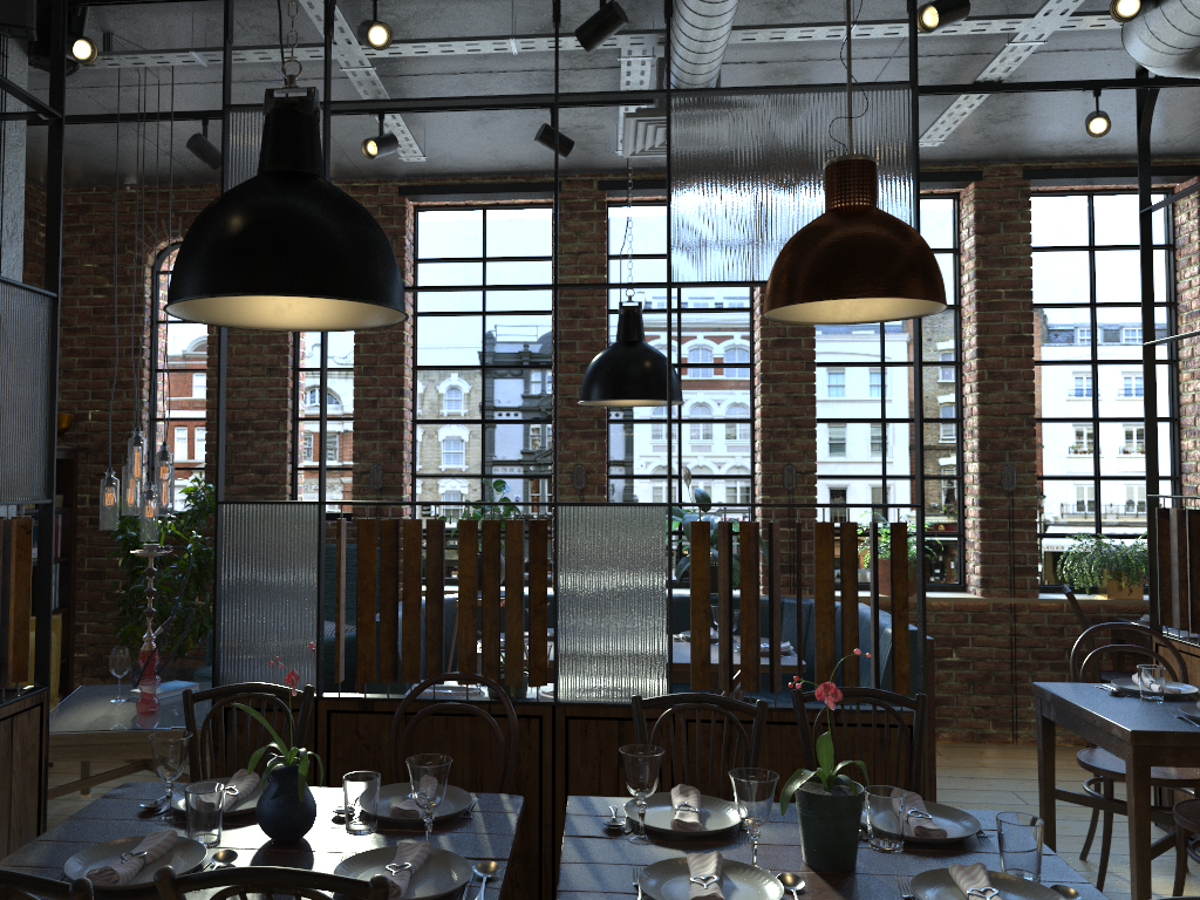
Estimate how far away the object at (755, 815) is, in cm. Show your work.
Edge pixels: (733, 768), (756, 864)
True size ≈ 19.7 cm
Size in the image = √((756 - 733)² + (864 - 768)²) = 99 px
Focal length ≈ 1030 px
Distance from the camera = focal length · true size / size in the image = 1030 · 19.7 / 99 = 205.0 cm
